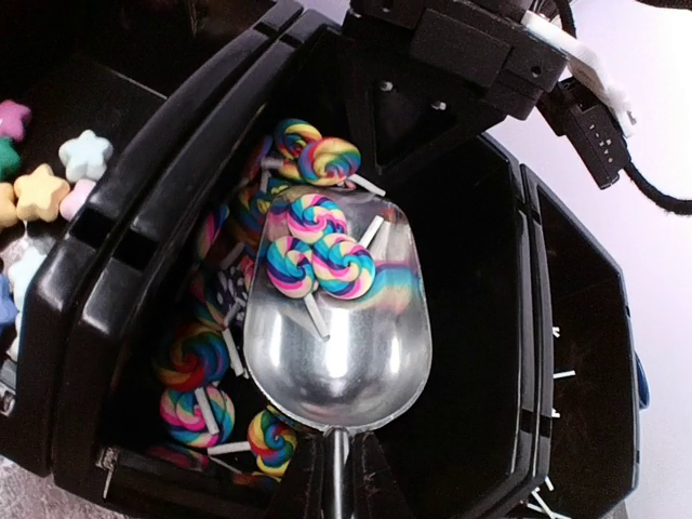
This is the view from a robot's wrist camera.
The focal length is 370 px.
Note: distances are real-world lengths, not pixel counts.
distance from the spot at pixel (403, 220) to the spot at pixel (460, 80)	6 cm.
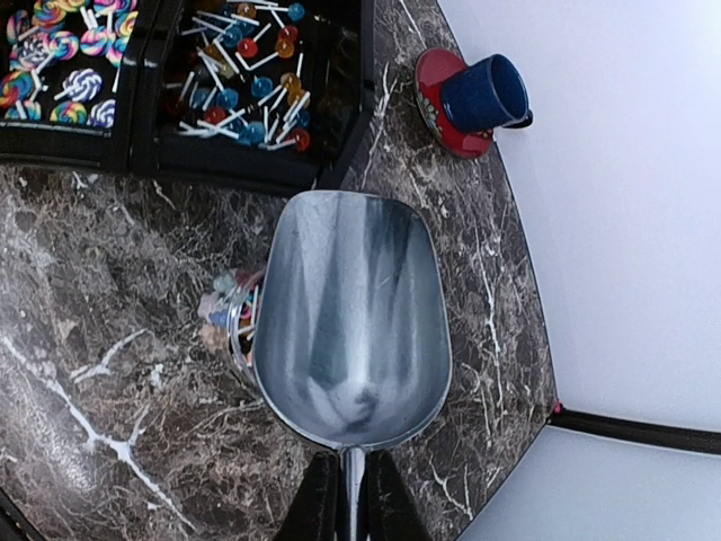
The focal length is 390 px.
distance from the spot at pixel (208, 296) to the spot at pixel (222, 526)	21 cm.
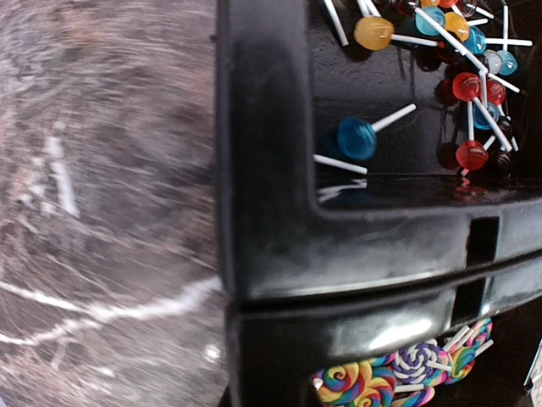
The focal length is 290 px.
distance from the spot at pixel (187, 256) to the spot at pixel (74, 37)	12 cm.
